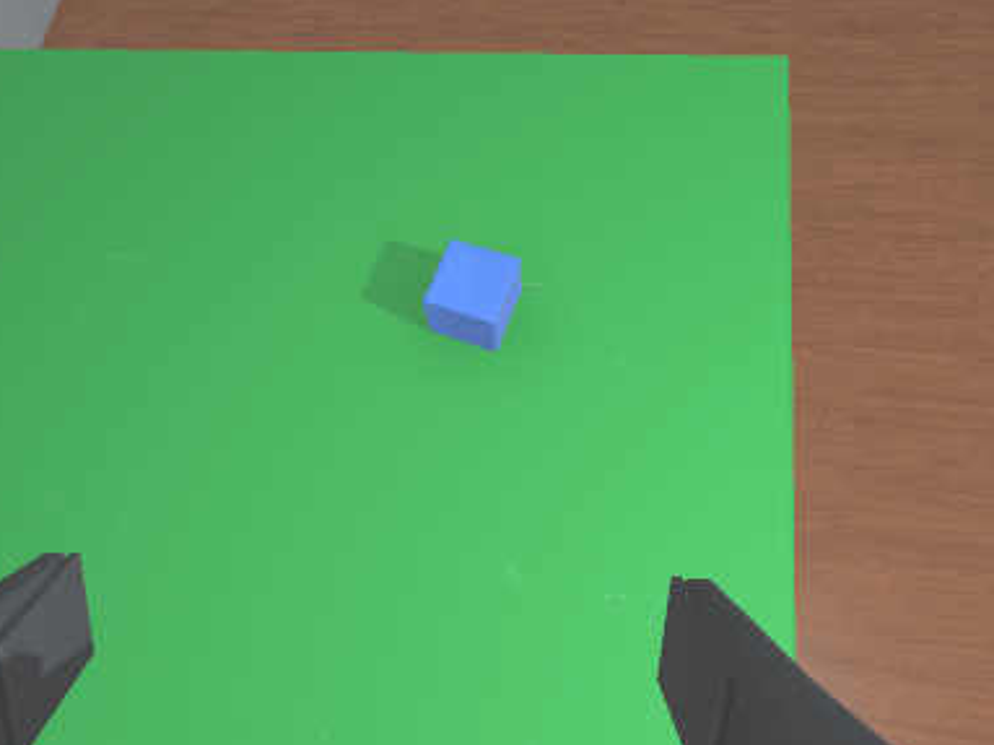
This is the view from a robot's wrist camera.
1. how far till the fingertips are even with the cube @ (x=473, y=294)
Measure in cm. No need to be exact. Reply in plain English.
Measured along the approach axis, the fingertips are short of the cube @ (x=473, y=294) by 26 centimetres.
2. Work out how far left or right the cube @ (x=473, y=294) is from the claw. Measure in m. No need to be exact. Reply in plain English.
Compared with the fingertips, the cube @ (x=473, y=294) sits off to the side by 0.02 metres right.
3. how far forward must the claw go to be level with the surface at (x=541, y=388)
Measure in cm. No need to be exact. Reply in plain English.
The fingertips would draw level with the surface at (x=541, y=388) after a forward move of 27 centimetres.
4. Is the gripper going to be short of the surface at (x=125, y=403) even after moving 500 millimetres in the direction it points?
No
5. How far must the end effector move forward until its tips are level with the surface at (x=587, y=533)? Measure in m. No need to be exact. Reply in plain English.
The forward distance from the fingertips along the gripper's axis to the surface at (x=587, y=533) is 0.22 metres.
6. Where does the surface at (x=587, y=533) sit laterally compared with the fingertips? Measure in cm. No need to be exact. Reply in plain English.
Measured sideways from the fingers, the position of the surface at (x=587, y=533) is 8 centimetres right.
